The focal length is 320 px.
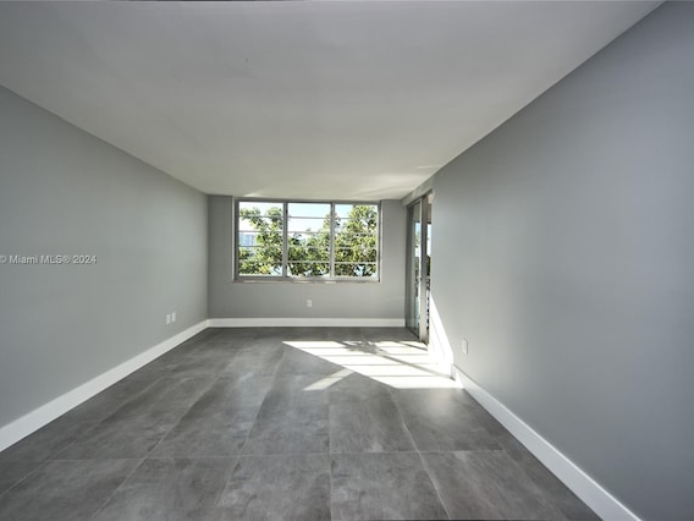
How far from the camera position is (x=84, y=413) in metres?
2.53

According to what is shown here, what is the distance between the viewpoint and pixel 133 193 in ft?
11.4

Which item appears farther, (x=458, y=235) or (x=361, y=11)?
(x=458, y=235)

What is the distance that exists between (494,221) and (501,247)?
0.25 meters

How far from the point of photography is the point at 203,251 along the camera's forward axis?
5536mm

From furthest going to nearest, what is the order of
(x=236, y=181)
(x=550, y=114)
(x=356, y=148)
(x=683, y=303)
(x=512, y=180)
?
(x=236, y=181), (x=356, y=148), (x=512, y=180), (x=550, y=114), (x=683, y=303)

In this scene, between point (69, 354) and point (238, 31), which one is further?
point (69, 354)

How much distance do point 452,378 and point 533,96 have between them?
2750 mm

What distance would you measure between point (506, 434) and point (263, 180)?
402 cm

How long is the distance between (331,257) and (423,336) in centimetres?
221

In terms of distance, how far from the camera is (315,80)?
6.34 feet

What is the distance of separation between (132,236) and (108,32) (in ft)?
8.26

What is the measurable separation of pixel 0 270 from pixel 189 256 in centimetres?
300

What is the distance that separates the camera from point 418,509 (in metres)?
1.69

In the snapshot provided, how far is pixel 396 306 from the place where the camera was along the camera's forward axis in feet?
19.8

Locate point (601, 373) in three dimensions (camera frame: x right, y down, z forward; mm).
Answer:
(1318, 588, 1726)

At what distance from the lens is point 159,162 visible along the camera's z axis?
3.68 m

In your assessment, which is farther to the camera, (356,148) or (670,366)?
(356,148)

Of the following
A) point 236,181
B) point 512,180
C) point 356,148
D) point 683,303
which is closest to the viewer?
point 683,303

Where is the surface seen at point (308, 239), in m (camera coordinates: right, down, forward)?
(-0.75, -0.41, 6.03)

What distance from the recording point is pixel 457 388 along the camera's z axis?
3.31 metres

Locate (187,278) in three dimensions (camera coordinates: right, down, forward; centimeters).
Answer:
(-254, 28, 493)

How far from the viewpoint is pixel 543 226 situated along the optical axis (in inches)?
86.6
